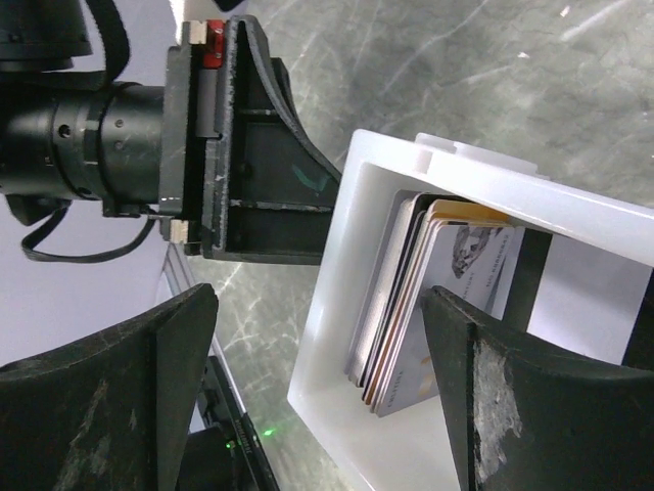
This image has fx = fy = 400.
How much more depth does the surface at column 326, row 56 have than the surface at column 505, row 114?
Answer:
Looks like 4.1 inches.
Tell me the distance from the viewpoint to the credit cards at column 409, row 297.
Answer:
About 5.5 inches.
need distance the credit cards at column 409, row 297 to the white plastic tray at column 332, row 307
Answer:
That's roughly 1.2 inches.
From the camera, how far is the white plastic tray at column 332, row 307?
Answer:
I'd estimate 6.0 inches.
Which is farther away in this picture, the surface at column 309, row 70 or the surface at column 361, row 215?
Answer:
The surface at column 309, row 70 is further.
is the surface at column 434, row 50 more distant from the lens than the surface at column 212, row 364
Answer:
no
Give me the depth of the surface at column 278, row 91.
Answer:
Roughly 6.7 inches.
